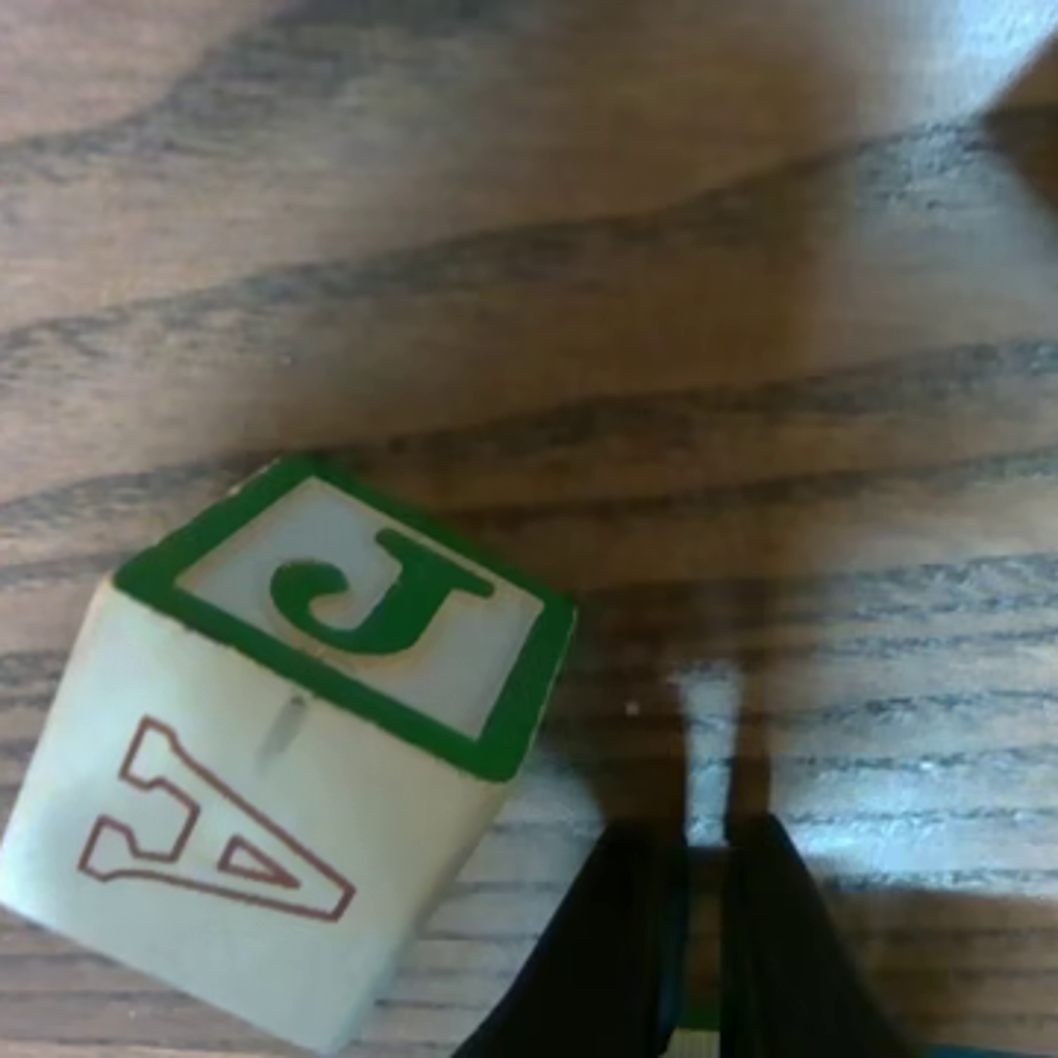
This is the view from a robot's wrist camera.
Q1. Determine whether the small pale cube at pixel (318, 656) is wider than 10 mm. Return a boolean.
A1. true

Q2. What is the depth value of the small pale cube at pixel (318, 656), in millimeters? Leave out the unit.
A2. 64

